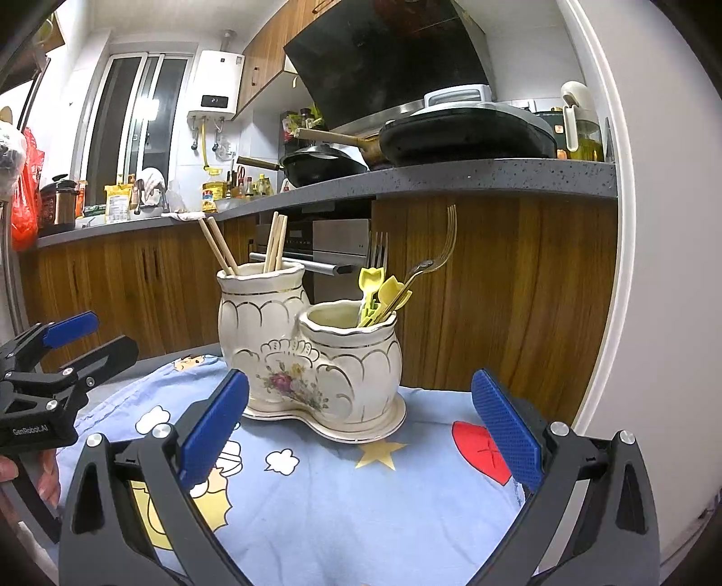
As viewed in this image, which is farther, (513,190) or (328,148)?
(328,148)

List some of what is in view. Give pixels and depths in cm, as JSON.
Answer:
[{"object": "blue cloth", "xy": [361, 487], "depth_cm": 17.9}, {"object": "cream ceramic double holder", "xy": [307, 356], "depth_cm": 20.9}]

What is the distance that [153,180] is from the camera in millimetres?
1209

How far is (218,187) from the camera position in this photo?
150.9cm

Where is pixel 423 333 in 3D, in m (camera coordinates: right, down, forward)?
(0.117, 0.066, 0.477)

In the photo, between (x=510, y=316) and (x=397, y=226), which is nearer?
(x=510, y=316)

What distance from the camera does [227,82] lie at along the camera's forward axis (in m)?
1.346

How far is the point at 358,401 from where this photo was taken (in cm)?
20.2

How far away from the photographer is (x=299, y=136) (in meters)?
0.639

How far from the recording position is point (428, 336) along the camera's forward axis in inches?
18.55

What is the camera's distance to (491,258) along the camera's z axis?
0.363m

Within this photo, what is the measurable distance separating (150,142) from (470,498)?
2330 mm

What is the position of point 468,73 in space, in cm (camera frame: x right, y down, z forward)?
(38.6, -77.6, 67.8)

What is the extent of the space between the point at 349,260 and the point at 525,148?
41.1cm

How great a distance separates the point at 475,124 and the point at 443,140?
54 millimetres

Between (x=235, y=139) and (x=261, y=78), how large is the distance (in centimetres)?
57.0

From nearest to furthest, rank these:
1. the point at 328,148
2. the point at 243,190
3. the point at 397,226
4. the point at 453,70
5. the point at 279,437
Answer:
the point at 279,437 → the point at 397,226 → the point at 453,70 → the point at 328,148 → the point at 243,190

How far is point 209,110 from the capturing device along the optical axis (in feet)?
4.409
